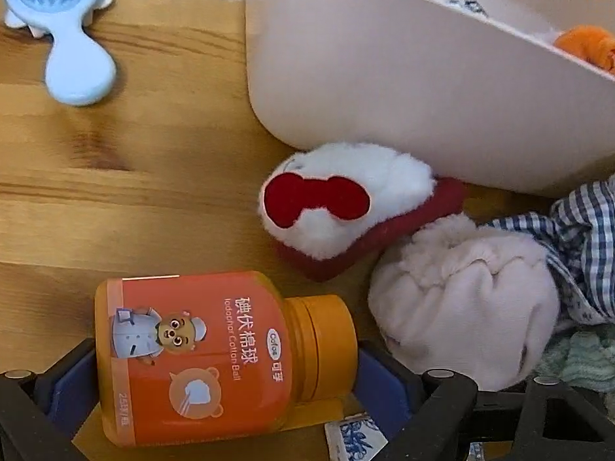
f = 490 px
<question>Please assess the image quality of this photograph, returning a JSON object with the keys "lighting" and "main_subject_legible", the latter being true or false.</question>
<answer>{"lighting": "adequate", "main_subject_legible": true}</answer>
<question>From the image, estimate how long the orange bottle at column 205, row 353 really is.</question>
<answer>I'd say 7.1 cm.</answer>
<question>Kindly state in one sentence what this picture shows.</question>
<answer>The picture shows an orange bottle of iodophor cotton balls between the jaws of a gripper, above a wooden surface with soft fabric items and a pale bin nearby.</answer>
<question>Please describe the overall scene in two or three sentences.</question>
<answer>A dark gripper is positioned around an orange, labelled bottle over a wooden surface. Nearby are a white and dark red plush item, a pale gathered fabric item, and some checked cloth. A light-coloured bin stands at the upper right, and part of a light blue plastic object is visible at the upper left.</answer>
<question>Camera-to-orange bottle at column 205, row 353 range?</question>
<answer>12.7 cm, roughly.</answer>
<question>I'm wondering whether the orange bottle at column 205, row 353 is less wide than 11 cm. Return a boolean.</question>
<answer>True</answer>
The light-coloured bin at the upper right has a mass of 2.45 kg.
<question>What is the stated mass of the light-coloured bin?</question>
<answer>2.45 kg</answer>
